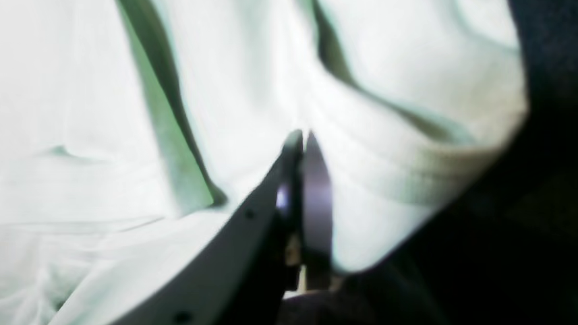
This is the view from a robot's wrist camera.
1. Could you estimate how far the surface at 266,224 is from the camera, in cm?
8.2 cm
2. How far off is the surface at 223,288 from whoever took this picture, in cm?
6.3 cm
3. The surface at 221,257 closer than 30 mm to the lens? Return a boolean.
false
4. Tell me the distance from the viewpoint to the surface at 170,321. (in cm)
5.7 cm
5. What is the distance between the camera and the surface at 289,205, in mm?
90 mm
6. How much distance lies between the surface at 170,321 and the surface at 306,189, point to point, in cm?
4.5 cm
